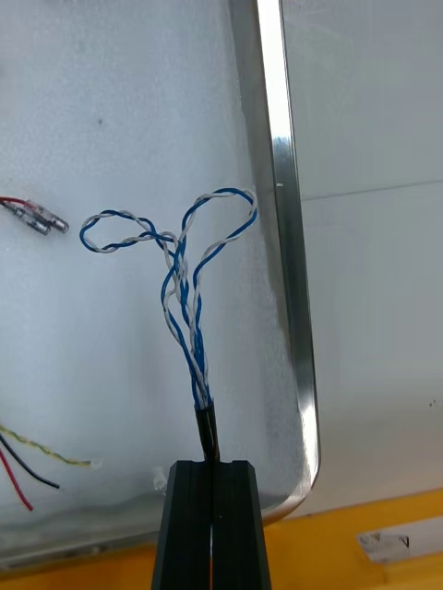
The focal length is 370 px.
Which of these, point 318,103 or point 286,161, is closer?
point 286,161

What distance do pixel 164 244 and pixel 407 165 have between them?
0.474ft

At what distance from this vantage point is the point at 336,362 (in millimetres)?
221

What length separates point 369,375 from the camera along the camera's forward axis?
0.225m

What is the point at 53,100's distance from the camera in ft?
0.575

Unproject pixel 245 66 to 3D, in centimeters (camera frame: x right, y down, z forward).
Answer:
(1.6, -11.6, 18.4)

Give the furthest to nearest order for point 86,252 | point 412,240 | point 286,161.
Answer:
point 412,240 > point 86,252 > point 286,161

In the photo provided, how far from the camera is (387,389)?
0.228 metres

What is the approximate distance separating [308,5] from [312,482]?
24.9cm

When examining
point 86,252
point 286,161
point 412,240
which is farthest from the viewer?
point 412,240

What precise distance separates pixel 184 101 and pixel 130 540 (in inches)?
9.17

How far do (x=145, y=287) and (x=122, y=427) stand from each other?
0.267 feet

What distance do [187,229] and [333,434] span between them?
157 millimetres

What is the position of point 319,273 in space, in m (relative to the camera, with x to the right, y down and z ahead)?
(0.061, -0.012, 0.210)

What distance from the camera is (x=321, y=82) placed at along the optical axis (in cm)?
19.2

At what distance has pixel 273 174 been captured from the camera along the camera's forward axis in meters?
0.169

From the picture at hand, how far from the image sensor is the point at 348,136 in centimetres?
19.9

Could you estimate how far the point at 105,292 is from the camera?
0.634 ft

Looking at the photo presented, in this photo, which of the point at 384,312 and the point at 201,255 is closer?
the point at 201,255

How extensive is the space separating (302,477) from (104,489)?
4.43 inches

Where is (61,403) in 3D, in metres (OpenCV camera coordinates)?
(-0.084, 0.060, 0.199)

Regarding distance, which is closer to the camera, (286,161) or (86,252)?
(286,161)

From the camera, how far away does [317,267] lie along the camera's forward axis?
20.9 centimetres
